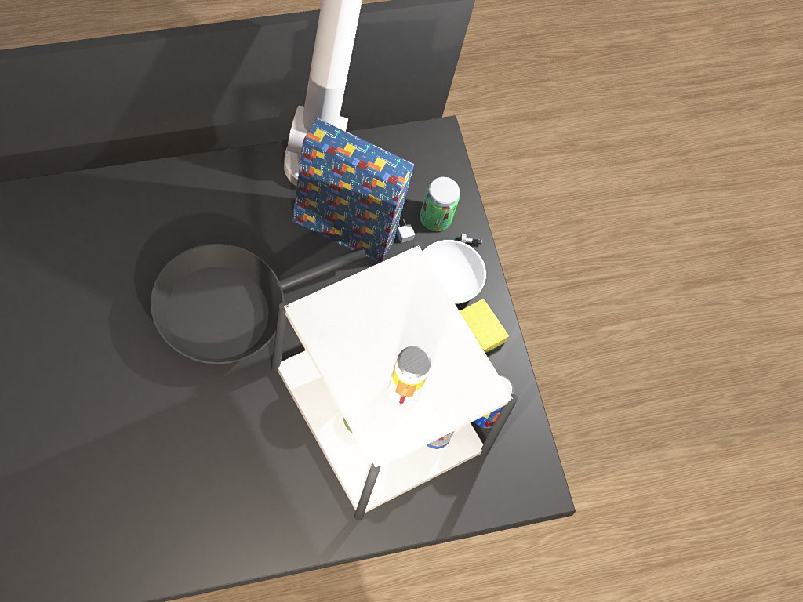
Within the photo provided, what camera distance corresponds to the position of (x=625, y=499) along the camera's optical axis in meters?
3.51

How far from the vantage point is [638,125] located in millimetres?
3979

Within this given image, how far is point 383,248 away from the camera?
2.72 metres

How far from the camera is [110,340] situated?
103.91 inches

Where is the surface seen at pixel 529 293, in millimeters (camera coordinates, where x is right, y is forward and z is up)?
(325, 3718, 19)

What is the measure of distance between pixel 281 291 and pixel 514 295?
1.15 m

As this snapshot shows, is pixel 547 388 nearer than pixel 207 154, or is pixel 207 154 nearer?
pixel 207 154

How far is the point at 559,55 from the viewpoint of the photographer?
404.4 cm

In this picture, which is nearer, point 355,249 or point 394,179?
point 394,179

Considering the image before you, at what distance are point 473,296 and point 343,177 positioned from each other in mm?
349

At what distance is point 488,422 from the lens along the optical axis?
2627mm

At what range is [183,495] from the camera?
253.5cm

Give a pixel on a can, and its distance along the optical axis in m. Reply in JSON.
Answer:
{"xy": [408, 376], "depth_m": 2.254}

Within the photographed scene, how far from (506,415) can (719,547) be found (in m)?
1.26

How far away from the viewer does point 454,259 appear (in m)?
2.79

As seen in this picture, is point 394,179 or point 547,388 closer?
point 394,179

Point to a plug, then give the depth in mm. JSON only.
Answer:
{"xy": [405, 233], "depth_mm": 2784}

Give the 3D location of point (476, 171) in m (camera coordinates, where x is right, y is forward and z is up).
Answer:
(0.197, 3.851, 0.341)

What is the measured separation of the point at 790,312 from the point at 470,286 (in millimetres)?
1349
